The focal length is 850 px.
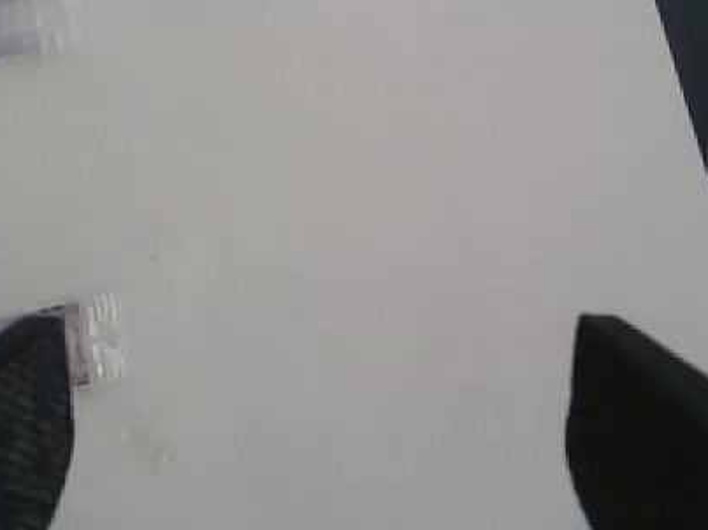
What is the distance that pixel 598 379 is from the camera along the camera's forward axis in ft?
0.37

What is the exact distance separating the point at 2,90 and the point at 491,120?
21.9 cm

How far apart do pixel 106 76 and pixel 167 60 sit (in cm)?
2.8

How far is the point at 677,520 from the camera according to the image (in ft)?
0.31

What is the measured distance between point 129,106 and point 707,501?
33.1 centimetres

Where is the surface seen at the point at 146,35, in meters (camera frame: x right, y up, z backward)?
(-0.094, 0.104, -0.379)

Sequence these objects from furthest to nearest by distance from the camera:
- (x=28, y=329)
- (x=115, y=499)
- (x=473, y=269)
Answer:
(x=473, y=269) → (x=115, y=499) → (x=28, y=329)

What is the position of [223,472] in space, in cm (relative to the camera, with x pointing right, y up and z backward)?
(-5.4, -8.6, -36.3)

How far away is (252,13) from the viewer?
0.39 meters

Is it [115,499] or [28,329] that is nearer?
[28,329]

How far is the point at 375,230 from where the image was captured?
0.38m

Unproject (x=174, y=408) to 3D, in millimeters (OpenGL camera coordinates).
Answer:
(-75, -60, -364)

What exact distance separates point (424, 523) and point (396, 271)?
10.5 cm

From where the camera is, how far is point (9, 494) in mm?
102

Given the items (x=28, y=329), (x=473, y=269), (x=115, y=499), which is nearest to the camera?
(x=28, y=329)

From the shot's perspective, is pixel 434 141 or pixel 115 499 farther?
pixel 434 141

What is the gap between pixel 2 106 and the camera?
36.9 cm

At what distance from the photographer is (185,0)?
0.38 m

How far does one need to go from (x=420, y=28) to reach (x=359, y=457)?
19.4cm

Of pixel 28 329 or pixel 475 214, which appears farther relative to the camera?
pixel 475 214

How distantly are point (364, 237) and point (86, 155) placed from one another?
128 mm

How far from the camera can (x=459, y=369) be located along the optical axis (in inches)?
14.87

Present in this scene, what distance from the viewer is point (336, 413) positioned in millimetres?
370
